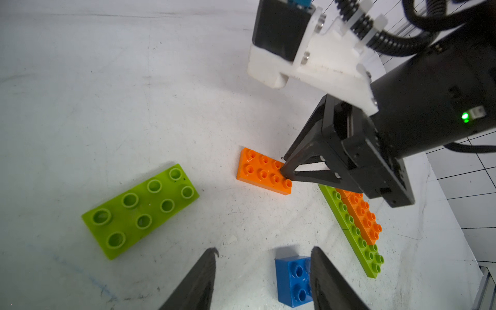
How far apart sideways are the gripper tips and the lime-green brick at column 121, row 221, and in what direction (centimetres)? Just the number. Use signs: + is right. -8.4
Tell me the end-effector-frame translation to the blue brick at column 292, row 267. Answer in centimetres. Just the number. Use signs: + is right and down and forward. (+3.3, +6.1, +3.1)
How far above or below the gripper's pointing line does the lime-green brick at column 121, row 221 sit in the in-hand camera (centimetres)? Just the number. Positive means down. -0.3
The lime-green brick at column 121, row 221: how far in front of the fingers, along the direction the hand points (centimetres)? Just the number. 1.9
fingertips to the orange brick at column 259, row 168 under 15cm? Yes.
